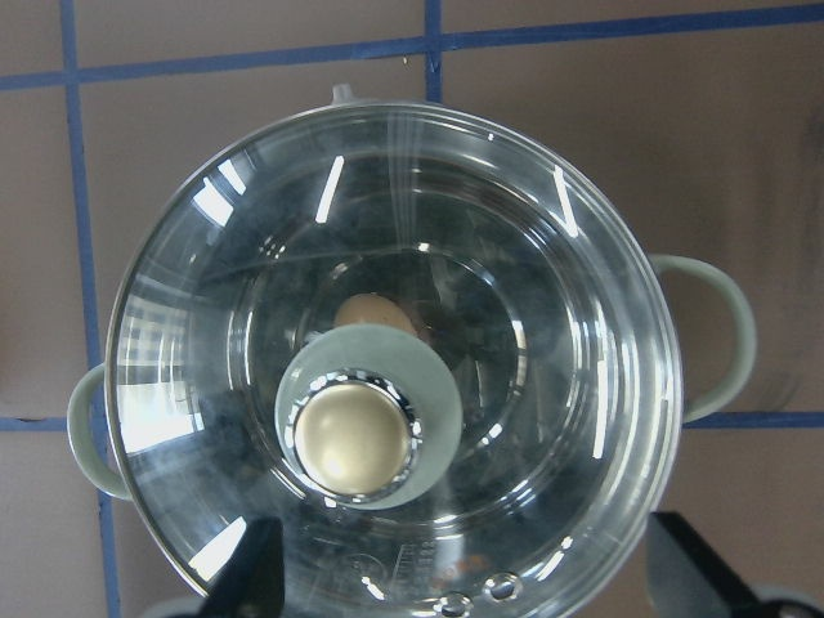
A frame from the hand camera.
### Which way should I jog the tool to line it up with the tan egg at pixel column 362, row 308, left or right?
Left

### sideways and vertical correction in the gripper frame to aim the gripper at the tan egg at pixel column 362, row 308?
Left 4.0 cm / up 4.5 cm

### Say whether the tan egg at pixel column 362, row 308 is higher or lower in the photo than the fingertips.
Higher

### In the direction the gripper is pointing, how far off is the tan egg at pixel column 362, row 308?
Around 15.2 cm

